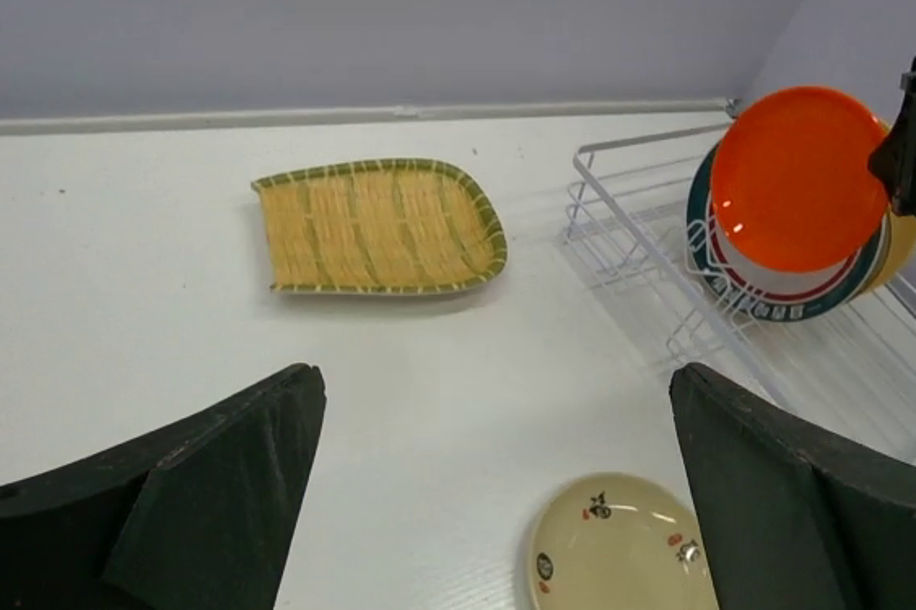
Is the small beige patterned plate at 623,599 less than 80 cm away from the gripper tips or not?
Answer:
yes
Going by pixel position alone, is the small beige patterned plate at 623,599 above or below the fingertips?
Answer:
below
